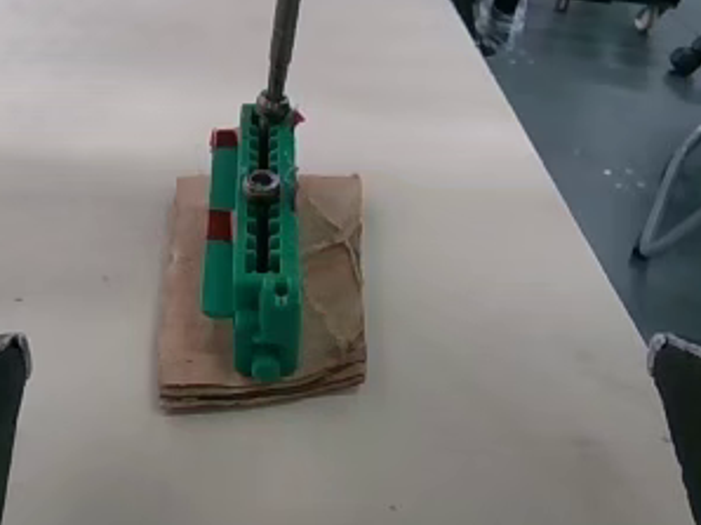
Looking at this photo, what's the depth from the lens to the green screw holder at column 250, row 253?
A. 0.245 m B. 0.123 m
B
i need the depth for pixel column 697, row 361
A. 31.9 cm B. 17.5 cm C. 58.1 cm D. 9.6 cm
D
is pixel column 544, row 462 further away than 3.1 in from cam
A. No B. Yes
B
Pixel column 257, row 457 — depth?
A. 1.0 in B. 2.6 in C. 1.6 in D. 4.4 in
D
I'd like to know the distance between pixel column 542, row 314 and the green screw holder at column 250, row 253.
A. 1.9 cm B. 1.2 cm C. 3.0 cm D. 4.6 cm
D
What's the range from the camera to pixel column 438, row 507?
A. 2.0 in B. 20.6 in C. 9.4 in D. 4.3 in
D
